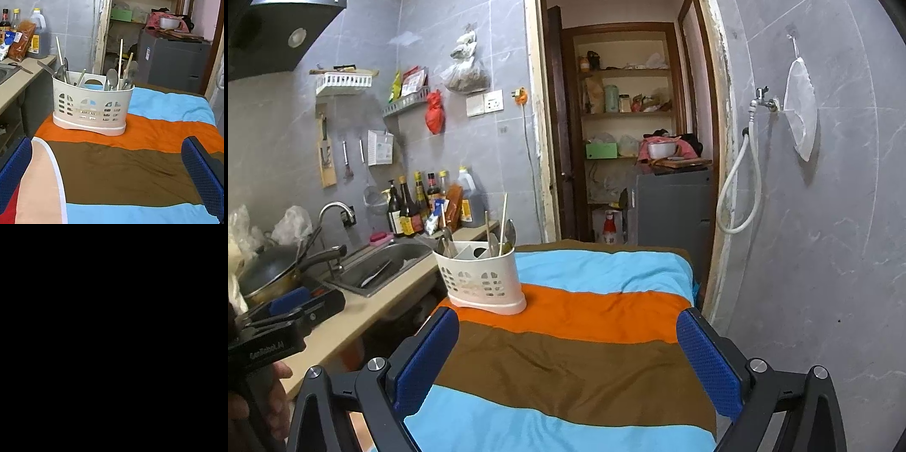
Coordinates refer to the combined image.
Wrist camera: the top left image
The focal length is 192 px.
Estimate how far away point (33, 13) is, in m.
0.86
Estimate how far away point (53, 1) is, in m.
0.90
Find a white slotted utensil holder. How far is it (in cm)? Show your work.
Position in the image: (92, 106)
Edge pixels: (54, 103), (127, 112)
Size in the image = √((127 - 54)² + (112 - 103)²) = 74 px
True size ≈ 17.6 cm
Distance = focal length × true size / size in the image = 192 × 17.6 / 74 = 45.7 cm
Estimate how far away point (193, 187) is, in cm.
31.0
